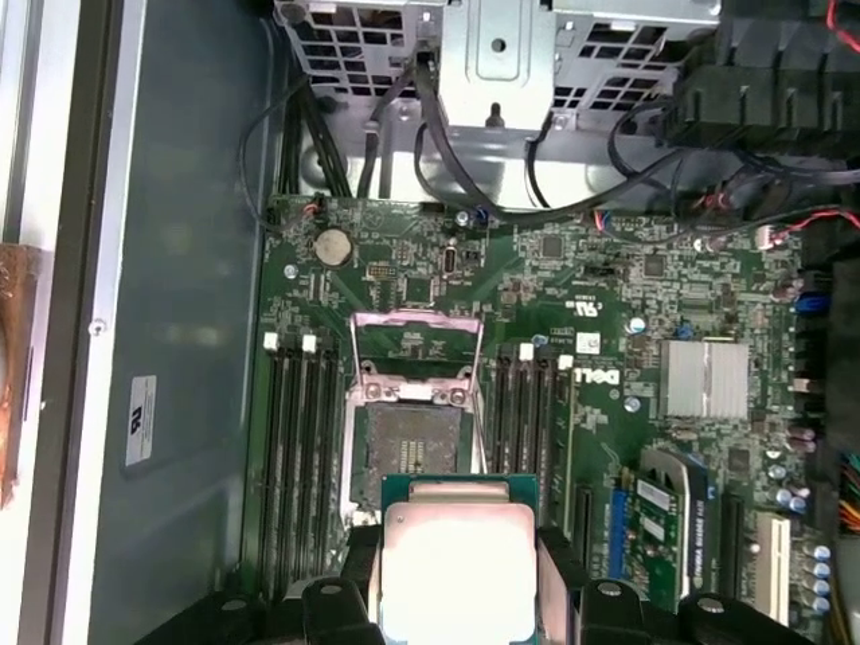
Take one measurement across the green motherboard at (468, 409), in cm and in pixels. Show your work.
Actual span ≈ 29.8 cm
Edge pixels: (251, 394), (785, 432)
Apparent span = √((785 − 251)² + (432 − 394)²) = 535 px
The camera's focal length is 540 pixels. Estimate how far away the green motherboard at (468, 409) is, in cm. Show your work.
Distance = focal length × actual span ÷ apparent span = 540 × 29.8 ÷ 535 = 30.1 cm
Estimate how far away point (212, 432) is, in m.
0.252
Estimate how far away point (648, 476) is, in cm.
26.4
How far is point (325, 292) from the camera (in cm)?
29.9
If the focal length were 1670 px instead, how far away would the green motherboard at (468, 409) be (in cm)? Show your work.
Distance = focal length × actual span ÷ apparent span = 1670 × 29.8 ÷ 535 = 93.0 cm
